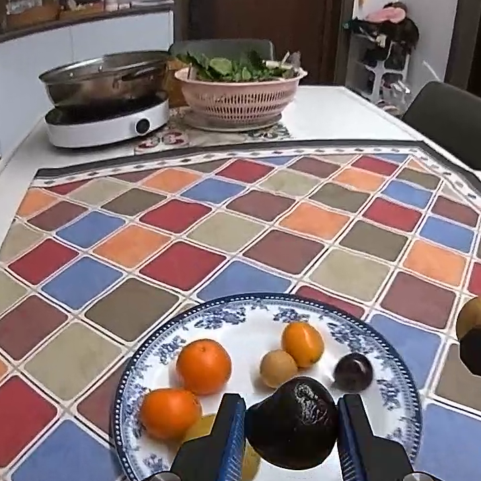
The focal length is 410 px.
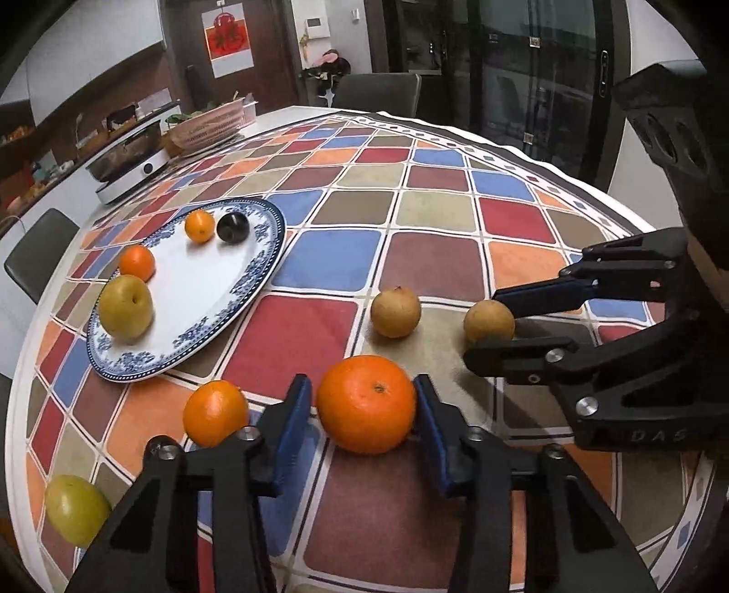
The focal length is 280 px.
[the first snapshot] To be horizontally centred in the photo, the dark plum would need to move left.
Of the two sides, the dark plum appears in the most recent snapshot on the left.
